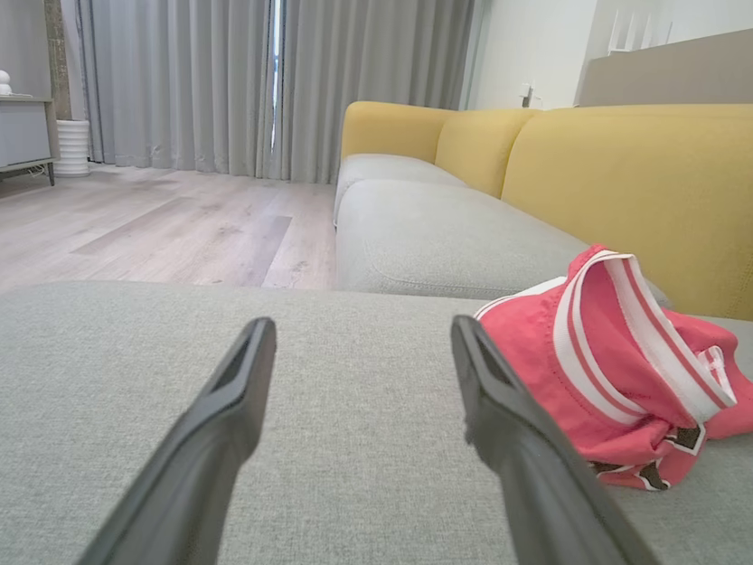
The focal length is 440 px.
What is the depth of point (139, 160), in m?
3.633
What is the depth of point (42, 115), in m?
2.461
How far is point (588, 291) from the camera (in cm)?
26.2
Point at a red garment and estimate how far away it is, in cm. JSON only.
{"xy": [624, 364], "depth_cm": 24.8}
